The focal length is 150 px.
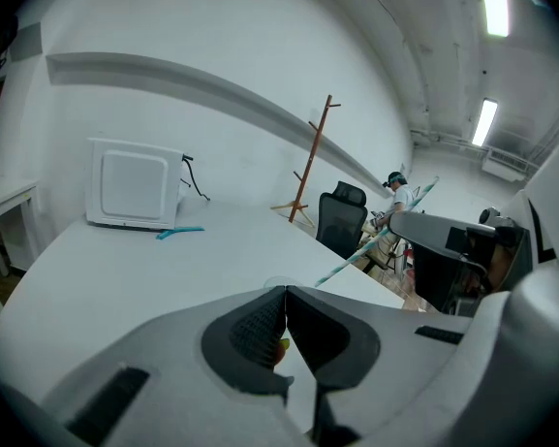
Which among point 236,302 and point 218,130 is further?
point 218,130

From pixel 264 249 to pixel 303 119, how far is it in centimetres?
105.0

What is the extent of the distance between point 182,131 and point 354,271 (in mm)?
1213

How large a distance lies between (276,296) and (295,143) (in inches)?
53.64

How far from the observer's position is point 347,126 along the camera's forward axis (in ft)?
4.150

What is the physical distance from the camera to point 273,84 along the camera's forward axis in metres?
0.753

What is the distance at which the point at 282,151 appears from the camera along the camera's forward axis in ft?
3.848

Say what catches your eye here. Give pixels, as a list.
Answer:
- straw (372, 244)

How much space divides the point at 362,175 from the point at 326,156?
0.952 m

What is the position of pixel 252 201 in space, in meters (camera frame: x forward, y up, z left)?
(1.208, 0.187, 0.229)

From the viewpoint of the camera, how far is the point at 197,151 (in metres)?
0.833

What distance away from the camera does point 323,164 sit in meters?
1.486

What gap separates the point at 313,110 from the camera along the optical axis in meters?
0.990

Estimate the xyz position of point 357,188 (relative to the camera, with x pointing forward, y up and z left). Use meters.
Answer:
(1.259, 0.327, -0.744)

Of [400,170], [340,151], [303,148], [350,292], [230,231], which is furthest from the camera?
[400,170]

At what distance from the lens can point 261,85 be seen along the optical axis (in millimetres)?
719

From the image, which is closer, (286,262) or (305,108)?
(286,262)

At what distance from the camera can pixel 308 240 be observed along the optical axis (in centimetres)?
73.1
